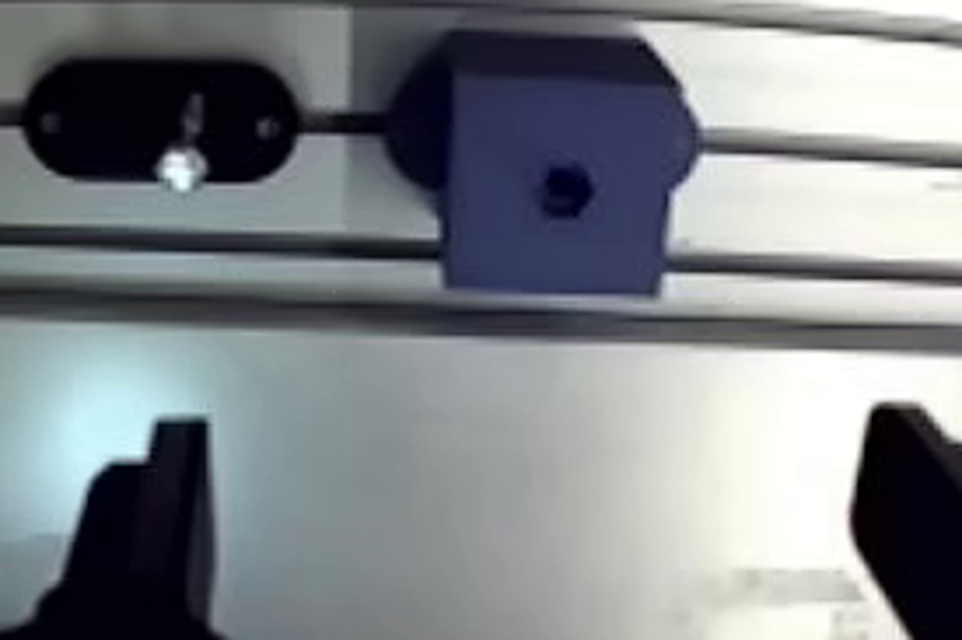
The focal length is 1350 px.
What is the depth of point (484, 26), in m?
0.484
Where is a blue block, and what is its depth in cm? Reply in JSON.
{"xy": [550, 257], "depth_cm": 44.4}
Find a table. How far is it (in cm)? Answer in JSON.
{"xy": [648, 442], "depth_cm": 53.7}
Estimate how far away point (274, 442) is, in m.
0.546
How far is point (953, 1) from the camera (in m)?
0.464
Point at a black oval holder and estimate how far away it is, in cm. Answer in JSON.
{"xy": [96, 117], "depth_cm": 49.1}
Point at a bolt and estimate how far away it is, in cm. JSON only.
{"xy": [183, 159], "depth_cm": 46.0}
